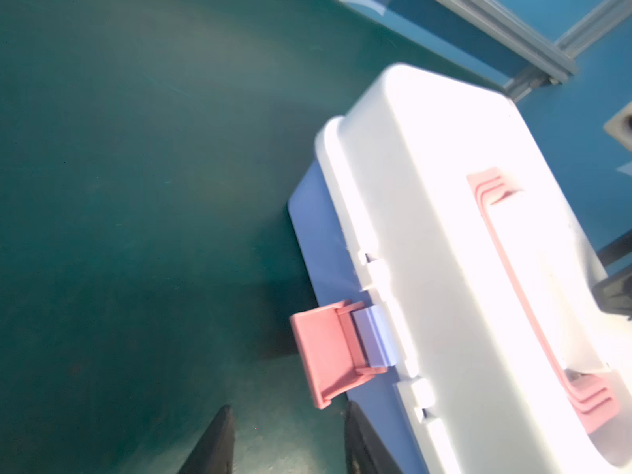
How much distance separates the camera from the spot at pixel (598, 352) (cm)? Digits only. 14.8
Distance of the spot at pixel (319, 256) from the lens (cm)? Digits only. 19.8
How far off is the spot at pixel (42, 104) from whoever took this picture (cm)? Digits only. 16.2
